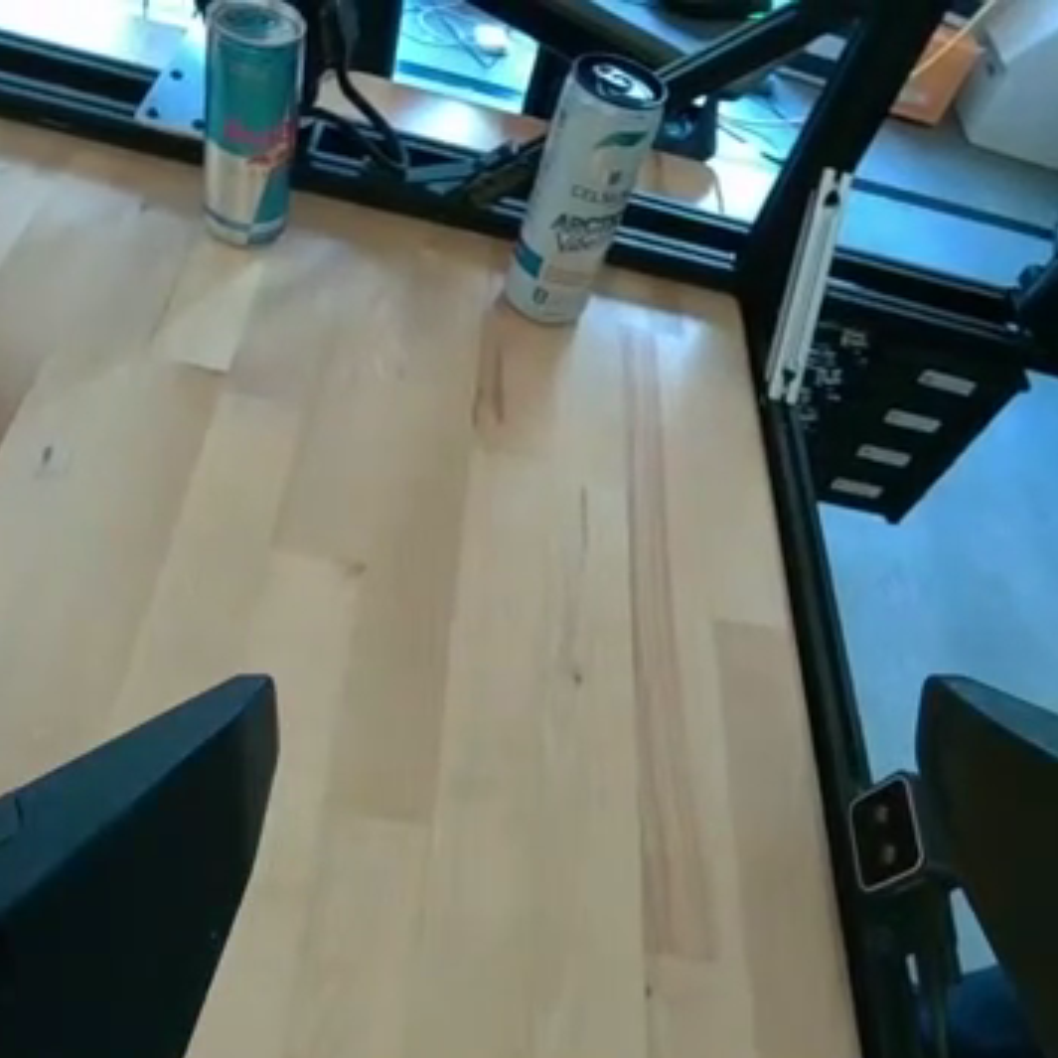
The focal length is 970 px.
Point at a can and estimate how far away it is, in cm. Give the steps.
Location: (606, 117)
Endpoints: (540, 321), (626, 61)
Apparent size = √((626 - 540)² + (321 - 61)²) = 274 px
True size ≈ 16.0 cm
Depth = focal length · true size / apparent size = 970 · 16.0 / 274 = 56.6 cm
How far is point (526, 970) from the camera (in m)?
0.386
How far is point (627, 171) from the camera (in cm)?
55.5
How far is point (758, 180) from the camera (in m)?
0.812
